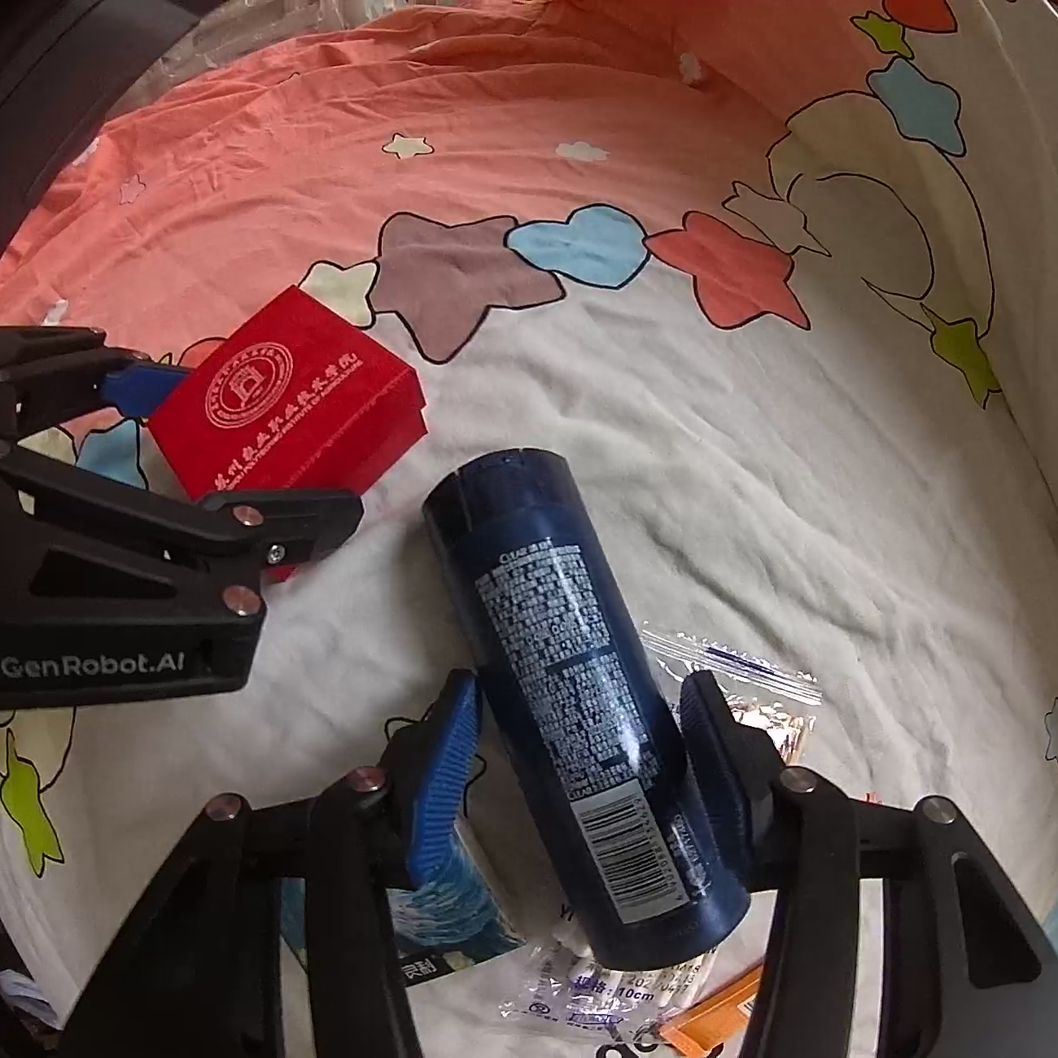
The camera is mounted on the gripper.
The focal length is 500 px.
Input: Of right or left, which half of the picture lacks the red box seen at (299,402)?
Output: right
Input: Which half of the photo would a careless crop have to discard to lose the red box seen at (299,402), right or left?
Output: left
